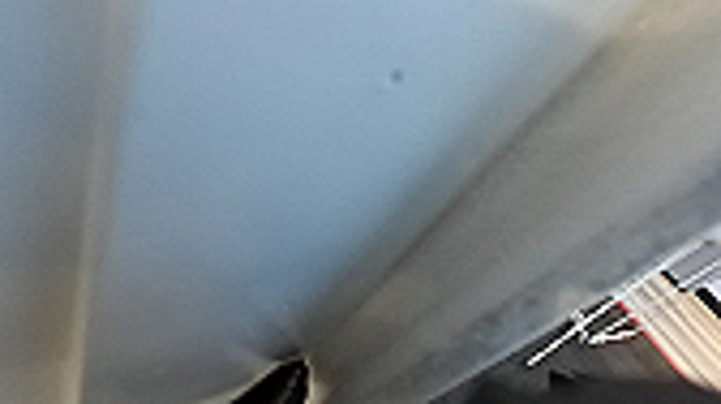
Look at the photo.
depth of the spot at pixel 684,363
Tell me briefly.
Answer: Depth: 7 feet.
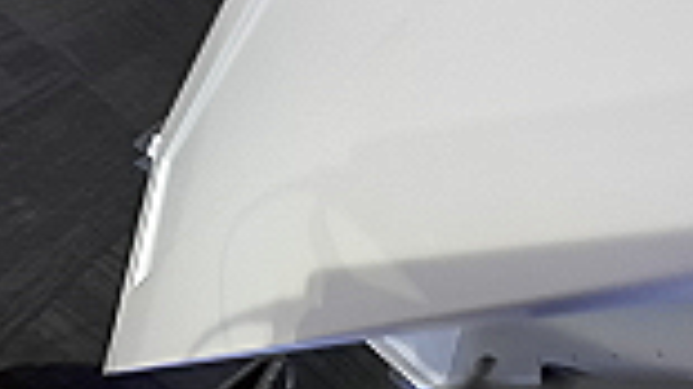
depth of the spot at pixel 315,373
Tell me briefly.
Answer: Depth: 3 feet.
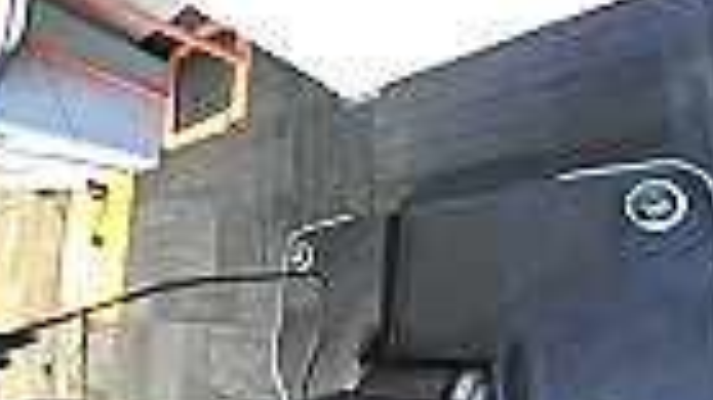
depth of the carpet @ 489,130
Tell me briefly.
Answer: Depth: 3 feet.
